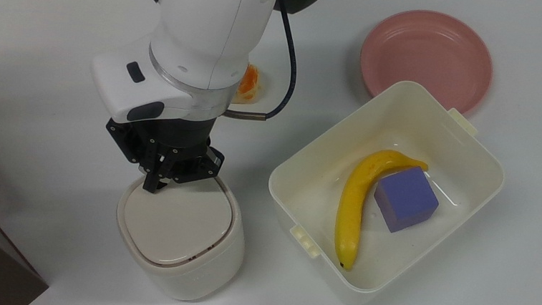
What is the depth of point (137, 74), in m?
0.550
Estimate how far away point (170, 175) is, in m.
0.710
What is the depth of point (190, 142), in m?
0.622
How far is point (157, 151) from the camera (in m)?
0.675
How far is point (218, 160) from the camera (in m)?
0.686
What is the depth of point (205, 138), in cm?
63.7
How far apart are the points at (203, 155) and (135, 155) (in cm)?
8.2
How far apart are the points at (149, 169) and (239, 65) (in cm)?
21.3
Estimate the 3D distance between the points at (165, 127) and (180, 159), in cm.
8.0
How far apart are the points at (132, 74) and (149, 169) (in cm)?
17.5
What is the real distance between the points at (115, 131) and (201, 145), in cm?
9.4
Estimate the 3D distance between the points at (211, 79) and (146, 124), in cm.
11.1
